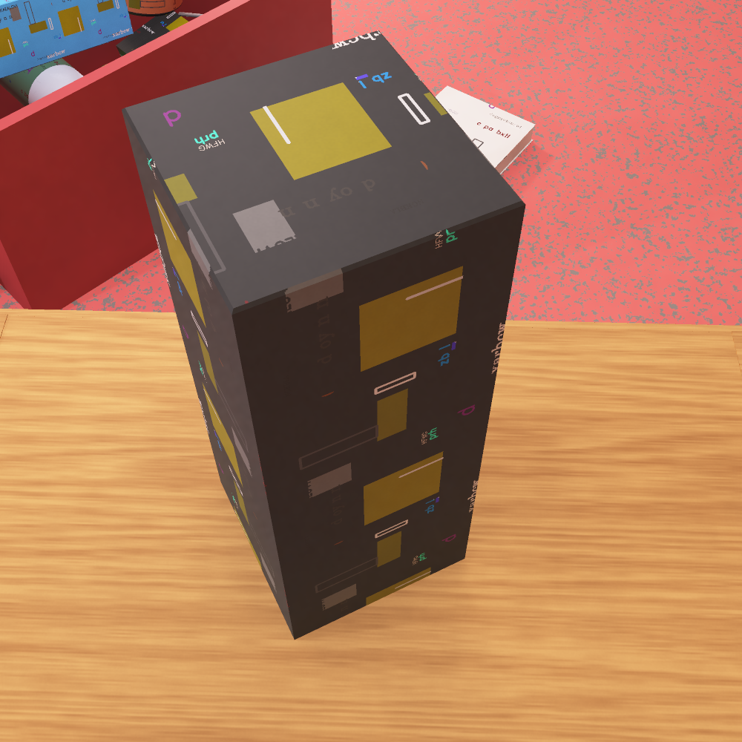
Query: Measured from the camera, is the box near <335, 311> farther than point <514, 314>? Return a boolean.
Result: false
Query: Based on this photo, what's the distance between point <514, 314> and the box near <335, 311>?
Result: roughly 29.9 in
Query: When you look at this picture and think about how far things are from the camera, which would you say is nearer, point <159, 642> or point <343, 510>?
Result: point <343, 510>
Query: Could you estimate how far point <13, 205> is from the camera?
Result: roughly 33.2 in
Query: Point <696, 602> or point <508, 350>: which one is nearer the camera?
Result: point <696, 602>
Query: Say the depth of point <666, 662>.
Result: roughly 13.3 in
